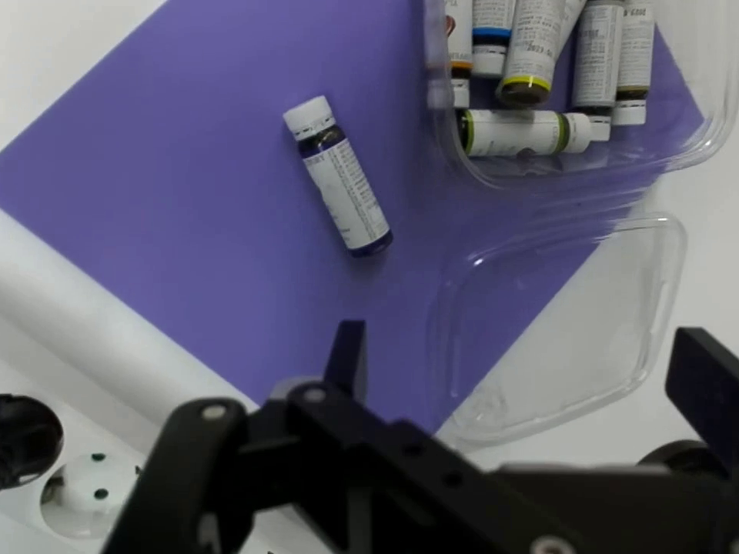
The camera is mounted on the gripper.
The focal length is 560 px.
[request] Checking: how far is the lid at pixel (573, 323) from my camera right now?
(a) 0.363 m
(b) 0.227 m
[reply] a
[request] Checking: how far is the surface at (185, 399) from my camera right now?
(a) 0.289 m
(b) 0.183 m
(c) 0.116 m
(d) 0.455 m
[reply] a
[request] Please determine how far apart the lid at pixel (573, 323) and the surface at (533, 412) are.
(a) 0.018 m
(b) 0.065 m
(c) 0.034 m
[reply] b
